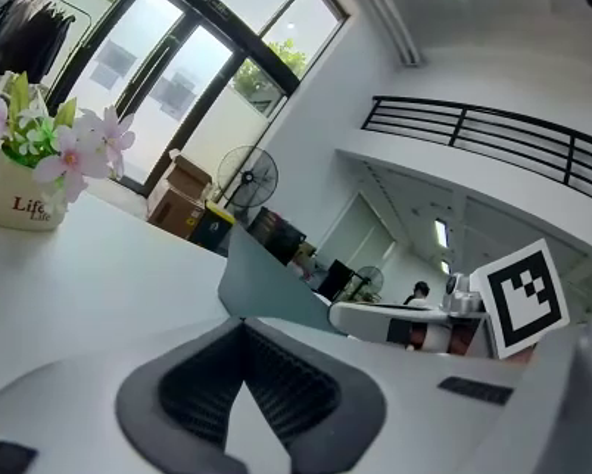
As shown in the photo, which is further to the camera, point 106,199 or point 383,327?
point 106,199

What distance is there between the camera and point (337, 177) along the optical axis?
12.826 feet

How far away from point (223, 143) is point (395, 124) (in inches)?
105.45

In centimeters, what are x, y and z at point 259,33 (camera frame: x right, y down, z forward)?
(-33.1, -272.7, 226.1)

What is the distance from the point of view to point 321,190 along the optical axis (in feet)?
12.555

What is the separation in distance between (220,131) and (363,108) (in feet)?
8.205

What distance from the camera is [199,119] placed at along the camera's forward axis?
2.376m

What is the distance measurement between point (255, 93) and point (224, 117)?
59.4 centimetres

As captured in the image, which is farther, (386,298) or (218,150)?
(386,298)

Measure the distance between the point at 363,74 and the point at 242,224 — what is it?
3.191 metres

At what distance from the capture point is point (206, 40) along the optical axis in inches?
77.11

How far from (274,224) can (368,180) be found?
8.707 feet

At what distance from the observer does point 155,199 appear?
201.1 centimetres

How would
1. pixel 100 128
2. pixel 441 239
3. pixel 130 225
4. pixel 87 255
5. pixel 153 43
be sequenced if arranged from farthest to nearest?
pixel 441 239
pixel 153 43
pixel 130 225
pixel 87 255
pixel 100 128

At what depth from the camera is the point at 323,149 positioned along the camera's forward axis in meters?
3.427

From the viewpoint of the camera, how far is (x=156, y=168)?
92.19 inches

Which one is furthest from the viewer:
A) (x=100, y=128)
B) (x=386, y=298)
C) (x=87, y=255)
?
(x=386, y=298)

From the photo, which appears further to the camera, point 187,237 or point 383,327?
point 187,237

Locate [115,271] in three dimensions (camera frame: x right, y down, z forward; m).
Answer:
(-0.230, 0.052, 0.230)

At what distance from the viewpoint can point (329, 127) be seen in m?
3.301

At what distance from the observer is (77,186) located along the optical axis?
0.464 feet

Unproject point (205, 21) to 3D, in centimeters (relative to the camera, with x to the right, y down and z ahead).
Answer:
(-94.1, -261.8, 180.8)

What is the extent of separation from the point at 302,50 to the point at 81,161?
380.6 cm
